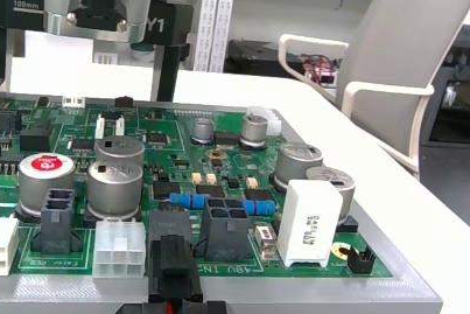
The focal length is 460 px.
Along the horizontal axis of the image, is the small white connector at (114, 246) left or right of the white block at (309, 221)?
Left
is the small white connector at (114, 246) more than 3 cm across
No
